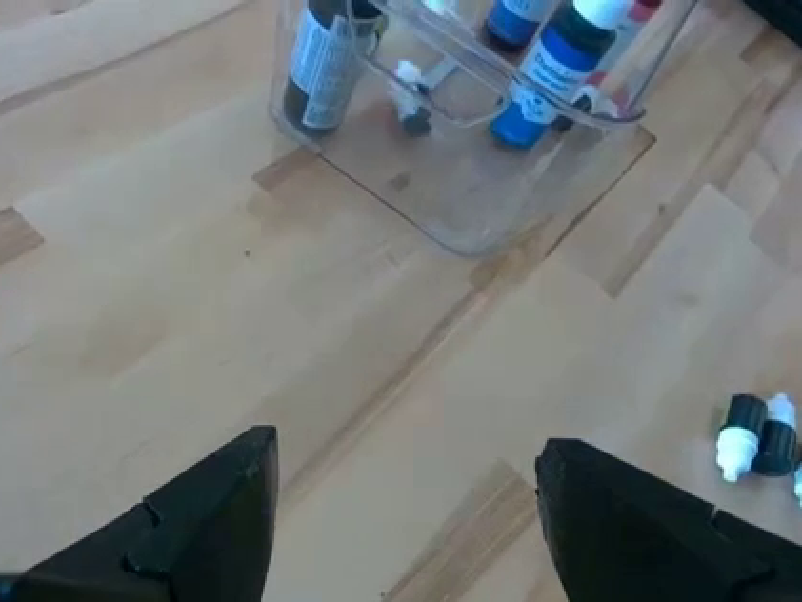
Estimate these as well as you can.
Along the gripper's pointing direction, the white cap seen at <781, 410> lies ahead of the fingertips by 19.8 centimeters.
The lateral move that lines the hand up with the white cap seen at <781, 410> is 21.4 centimeters to the right.
